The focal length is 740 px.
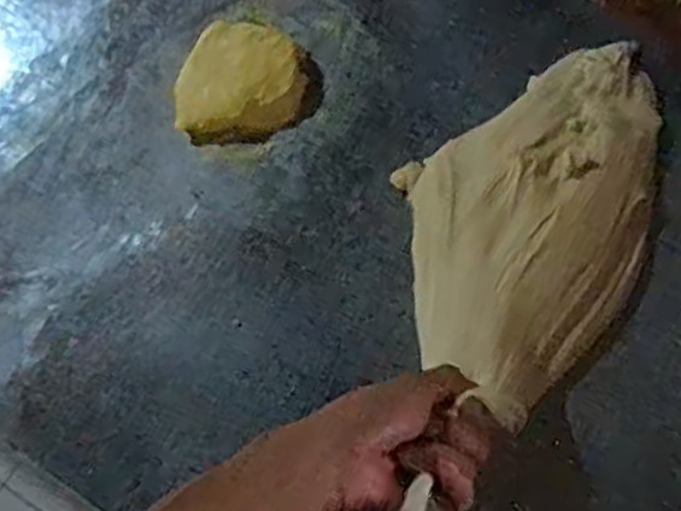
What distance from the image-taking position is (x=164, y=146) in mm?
573

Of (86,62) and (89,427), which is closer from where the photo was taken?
(89,427)

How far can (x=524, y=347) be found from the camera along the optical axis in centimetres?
50.1

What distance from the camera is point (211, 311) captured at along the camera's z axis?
0.540 metres

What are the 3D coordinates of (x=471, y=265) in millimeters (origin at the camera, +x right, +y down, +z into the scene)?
(92, 7, 514)

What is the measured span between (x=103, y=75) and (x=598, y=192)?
1.272 ft

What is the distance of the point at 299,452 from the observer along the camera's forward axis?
0.422 meters

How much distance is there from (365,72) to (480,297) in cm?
20.7

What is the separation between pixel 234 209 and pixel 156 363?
12.3 centimetres

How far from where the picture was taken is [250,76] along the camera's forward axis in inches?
21.99

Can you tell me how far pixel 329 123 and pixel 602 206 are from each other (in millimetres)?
213

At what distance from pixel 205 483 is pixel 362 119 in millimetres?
295

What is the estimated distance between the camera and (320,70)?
1.906ft

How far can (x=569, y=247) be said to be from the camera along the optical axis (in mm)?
514

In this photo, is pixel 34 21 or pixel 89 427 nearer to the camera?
pixel 89 427

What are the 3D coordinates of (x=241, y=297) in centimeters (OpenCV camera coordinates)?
(-7.0, 2.9, 54.0)

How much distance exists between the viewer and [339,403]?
431 mm

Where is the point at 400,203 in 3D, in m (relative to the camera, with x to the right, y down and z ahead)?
(0.047, -0.040, 0.563)

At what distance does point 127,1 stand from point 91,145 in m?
0.124

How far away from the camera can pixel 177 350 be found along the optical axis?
0.535 m

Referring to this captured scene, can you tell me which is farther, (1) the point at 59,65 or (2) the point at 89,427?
(1) the point at 59,65
